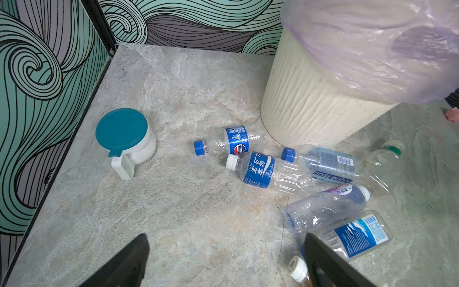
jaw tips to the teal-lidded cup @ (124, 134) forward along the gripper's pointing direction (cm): 21
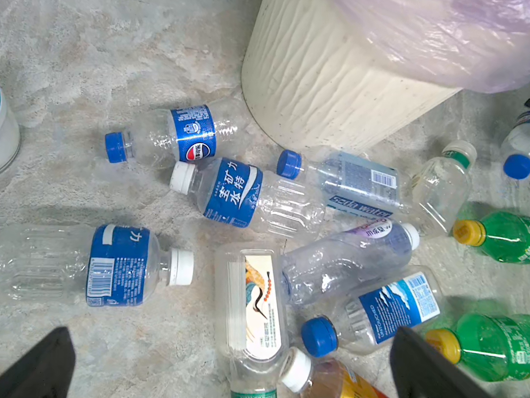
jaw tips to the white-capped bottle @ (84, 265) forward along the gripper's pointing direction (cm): 15
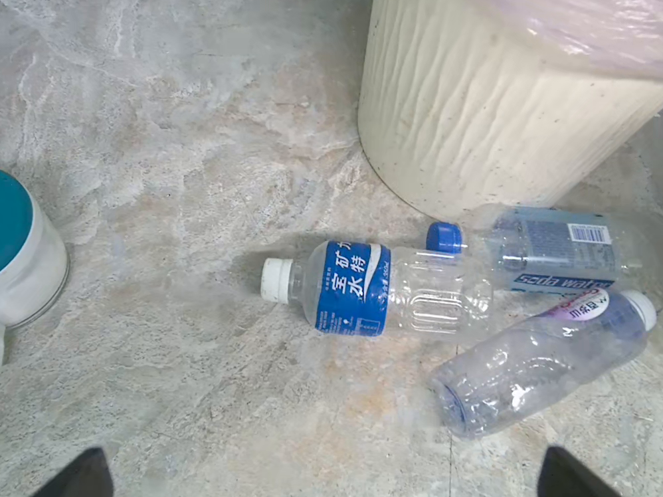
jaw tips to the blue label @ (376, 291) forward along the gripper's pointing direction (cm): 18
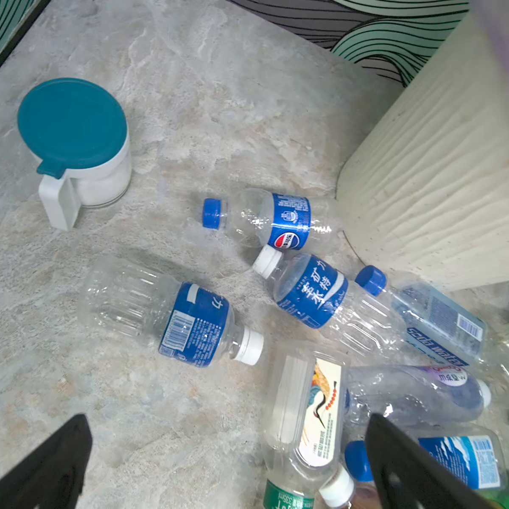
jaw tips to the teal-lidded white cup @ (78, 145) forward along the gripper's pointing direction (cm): 20
